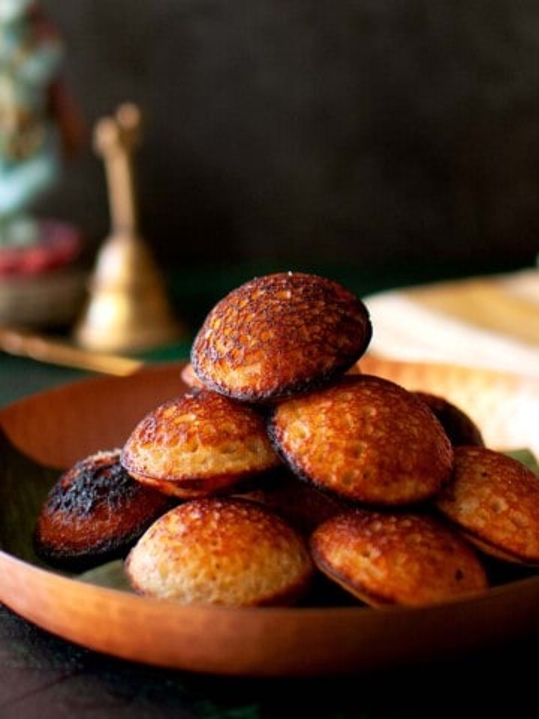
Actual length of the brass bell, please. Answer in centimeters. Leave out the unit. 11.3
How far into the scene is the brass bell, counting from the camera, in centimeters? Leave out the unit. 80.2
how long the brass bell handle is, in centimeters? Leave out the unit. 5.9
